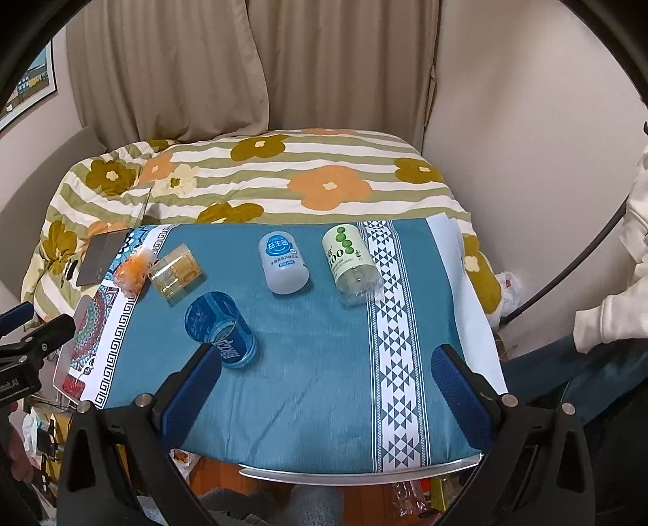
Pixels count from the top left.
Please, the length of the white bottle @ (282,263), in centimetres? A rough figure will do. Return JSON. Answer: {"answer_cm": 9}
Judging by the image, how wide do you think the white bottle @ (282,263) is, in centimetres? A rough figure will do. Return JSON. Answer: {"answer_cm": 6}
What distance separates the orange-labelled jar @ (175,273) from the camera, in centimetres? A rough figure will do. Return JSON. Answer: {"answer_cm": 32}
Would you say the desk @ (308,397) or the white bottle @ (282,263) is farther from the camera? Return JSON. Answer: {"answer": "white bottle"}
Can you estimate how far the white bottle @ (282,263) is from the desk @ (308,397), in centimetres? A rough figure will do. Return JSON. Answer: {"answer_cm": 17}
